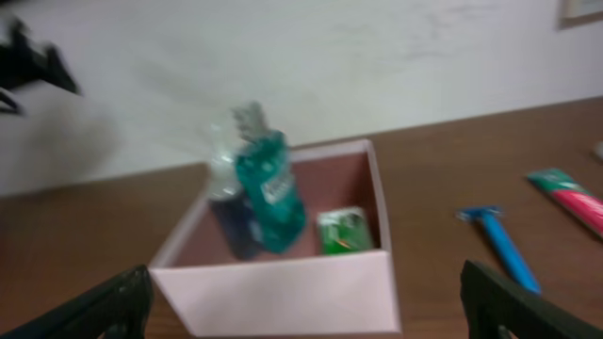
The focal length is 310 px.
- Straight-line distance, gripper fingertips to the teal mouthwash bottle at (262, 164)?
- 8.9 inches from the fingertips.
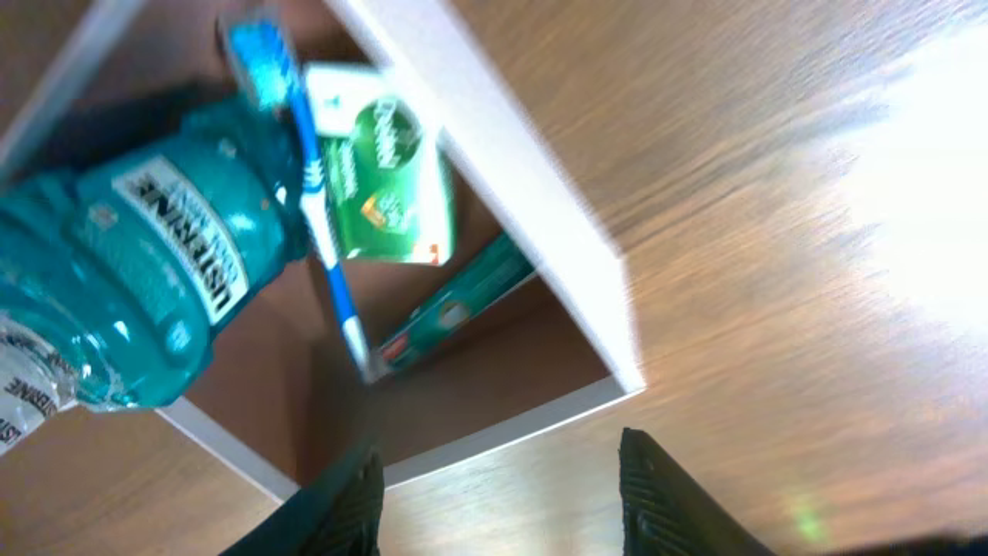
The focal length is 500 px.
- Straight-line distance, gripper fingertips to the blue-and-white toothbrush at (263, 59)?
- 7.0 inches from the fingertips.
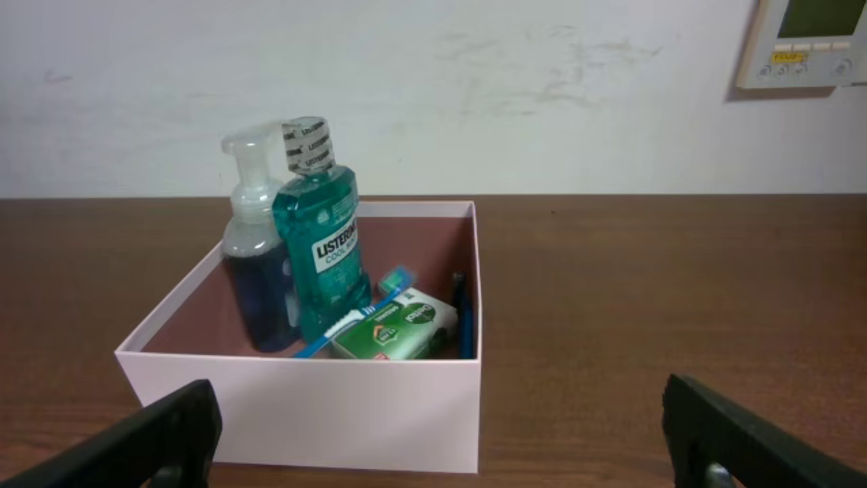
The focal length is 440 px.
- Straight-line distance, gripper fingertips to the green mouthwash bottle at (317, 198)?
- 9.1 inches from the fingertips.
